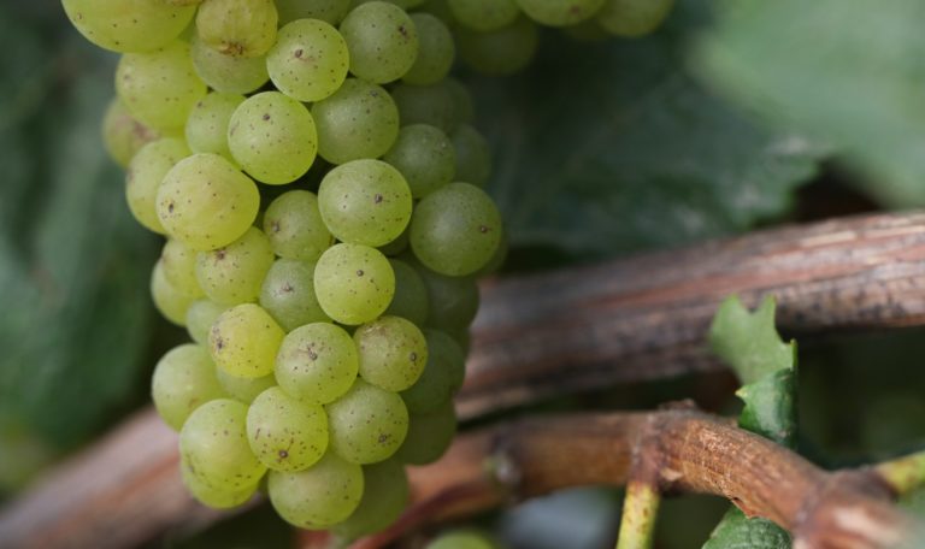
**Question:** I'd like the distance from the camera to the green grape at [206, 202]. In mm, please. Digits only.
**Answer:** 253

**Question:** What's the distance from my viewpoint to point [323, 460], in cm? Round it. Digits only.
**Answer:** 26

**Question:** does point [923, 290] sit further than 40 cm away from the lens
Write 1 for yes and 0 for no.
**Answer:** 0

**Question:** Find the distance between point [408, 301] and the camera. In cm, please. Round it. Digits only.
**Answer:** 26

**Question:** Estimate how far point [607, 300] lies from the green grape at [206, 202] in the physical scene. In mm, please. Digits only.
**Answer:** 101

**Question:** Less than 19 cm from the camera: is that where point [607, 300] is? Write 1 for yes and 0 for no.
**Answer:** 0

